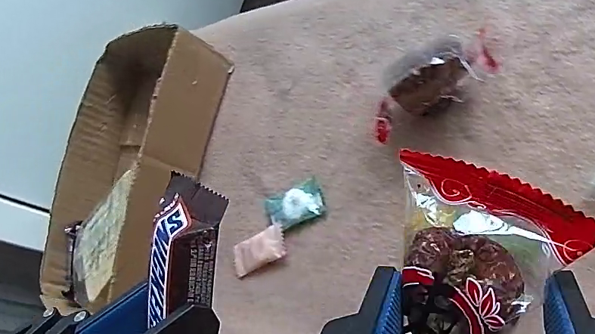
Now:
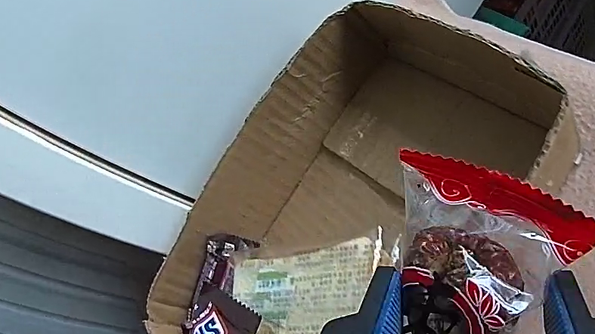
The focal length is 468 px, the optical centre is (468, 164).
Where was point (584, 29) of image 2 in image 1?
hidden
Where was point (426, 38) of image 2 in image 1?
[141, 47]
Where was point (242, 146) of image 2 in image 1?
[70, 159]
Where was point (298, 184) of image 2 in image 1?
[114, 177]
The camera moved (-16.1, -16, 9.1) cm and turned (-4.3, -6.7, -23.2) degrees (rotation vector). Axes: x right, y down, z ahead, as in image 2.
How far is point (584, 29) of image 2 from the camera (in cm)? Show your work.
In image 1: hidden, so can't triangulate
Depth ≈ 85.7 cm
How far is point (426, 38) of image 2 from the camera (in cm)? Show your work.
In image 1: (141, 47)
Lens distortion: too large to triangulate
Depth ≈ 26.3 cm
